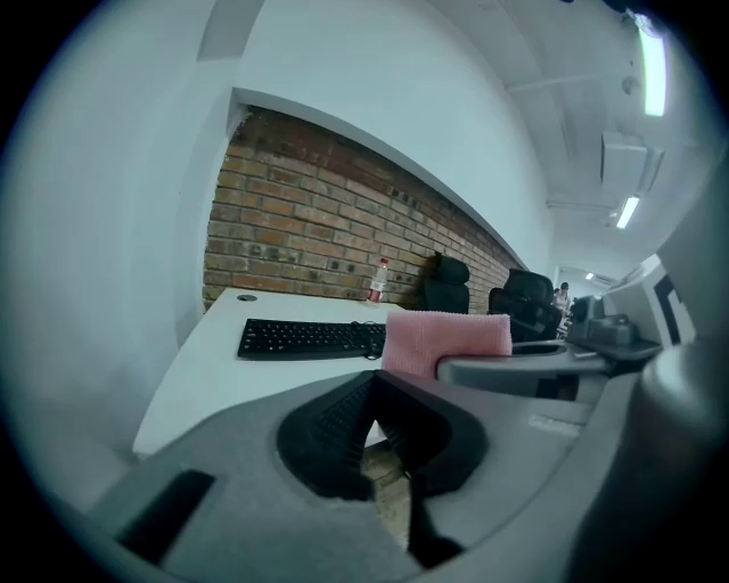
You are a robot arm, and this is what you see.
Is the spot at 460,318 less than 6 centimetres from the camera?
no
I need to know: is the spot at 332,410 over 10 centimetres from the camera?
no
The spot at 332,410 is how far from the spot at 329,384? Give it in centimetres. Tell me briefly.
Best guess: 2.7 centimetres.
